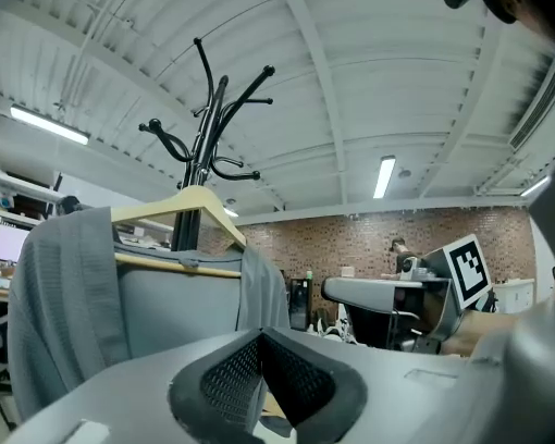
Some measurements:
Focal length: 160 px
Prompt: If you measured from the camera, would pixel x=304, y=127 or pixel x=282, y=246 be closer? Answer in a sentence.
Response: Pixel x=304, y=127 is closer.

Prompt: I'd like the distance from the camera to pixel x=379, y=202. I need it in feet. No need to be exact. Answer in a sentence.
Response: It's roughly 11 feet from the lens.

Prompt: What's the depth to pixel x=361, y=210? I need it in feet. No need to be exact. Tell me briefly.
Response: Looks like 11 feet.

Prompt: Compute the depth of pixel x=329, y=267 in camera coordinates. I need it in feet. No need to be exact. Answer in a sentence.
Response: It's 11 feet away.

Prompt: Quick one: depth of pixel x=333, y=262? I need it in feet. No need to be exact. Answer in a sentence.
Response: Its depth is about 11 feet.

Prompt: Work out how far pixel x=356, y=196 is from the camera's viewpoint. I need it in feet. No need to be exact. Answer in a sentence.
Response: It's 12 feet away.

